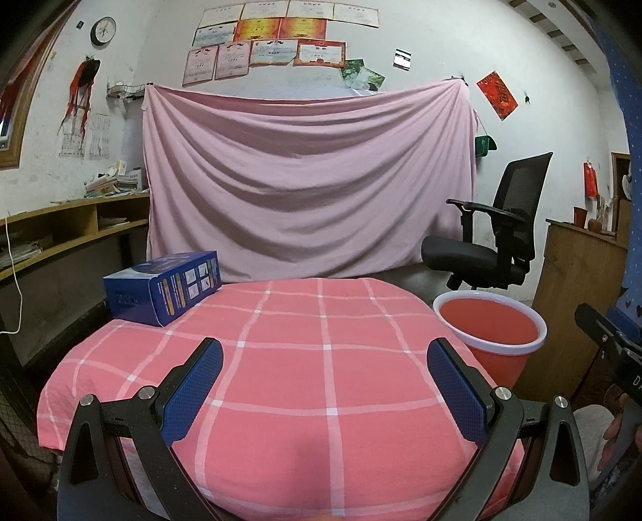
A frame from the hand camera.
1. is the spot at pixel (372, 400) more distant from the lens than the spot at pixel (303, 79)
No
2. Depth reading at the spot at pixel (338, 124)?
Around 42.2 in
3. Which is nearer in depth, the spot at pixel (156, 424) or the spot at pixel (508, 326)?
The spot at pixel (156, 424)
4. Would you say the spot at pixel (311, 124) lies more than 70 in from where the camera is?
No
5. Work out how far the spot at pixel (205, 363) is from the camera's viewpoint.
Around 3.6 in
